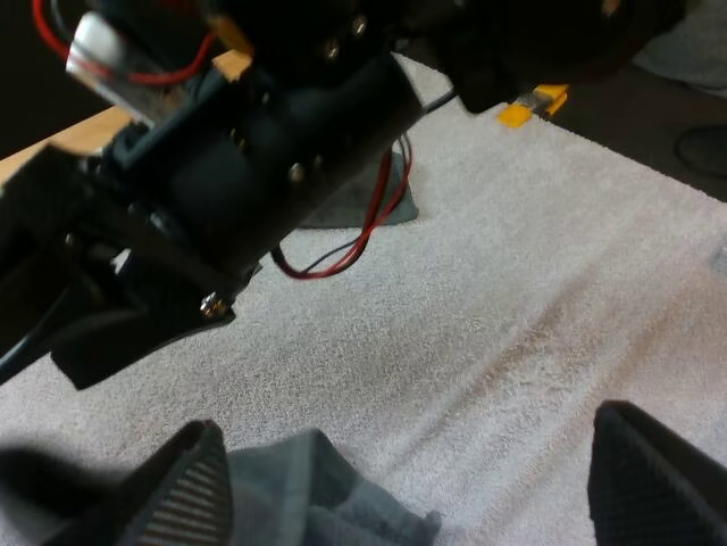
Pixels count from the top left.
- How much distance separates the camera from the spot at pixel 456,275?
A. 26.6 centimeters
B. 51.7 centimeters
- B. 51.7 centimeters
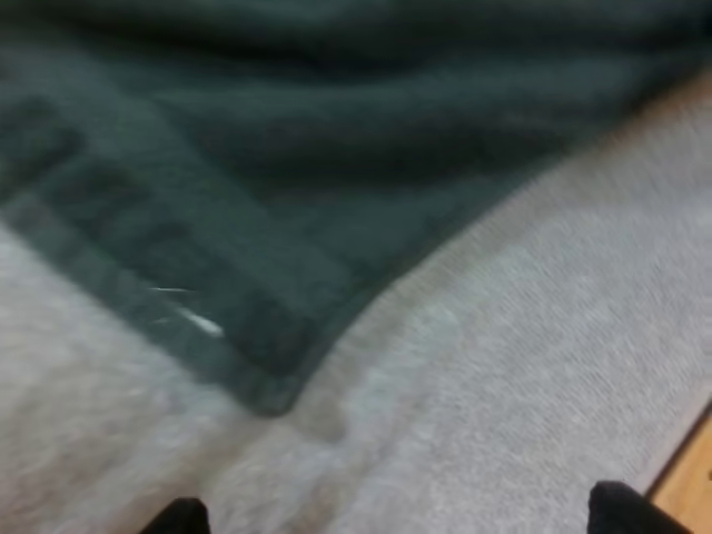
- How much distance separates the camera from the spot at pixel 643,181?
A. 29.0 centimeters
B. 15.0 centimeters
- A. 29.0 centimeters
